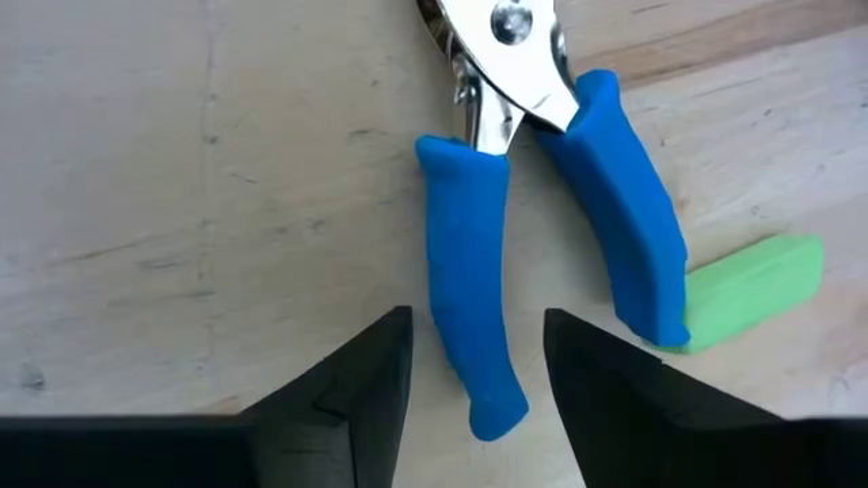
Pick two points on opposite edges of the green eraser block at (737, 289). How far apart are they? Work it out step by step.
True size ≈ 2.3 cm
Endpoints: (722, 258), (754, 324)
Size in pixels = √((754 - 722)² + (324 - 258)²) = 73 px
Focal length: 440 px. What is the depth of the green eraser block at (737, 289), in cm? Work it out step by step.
Distance = focal length · true size / size in pixels = 440 · 2.3 / 73 = 13.9 cm
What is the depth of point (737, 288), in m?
0.128
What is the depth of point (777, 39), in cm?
11.2
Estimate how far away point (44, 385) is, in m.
0.087
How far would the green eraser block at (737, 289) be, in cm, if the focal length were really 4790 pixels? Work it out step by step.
Distance = focal length · true size / size in pixels = 4790 · 2.3 / 73 = 150.9 cm
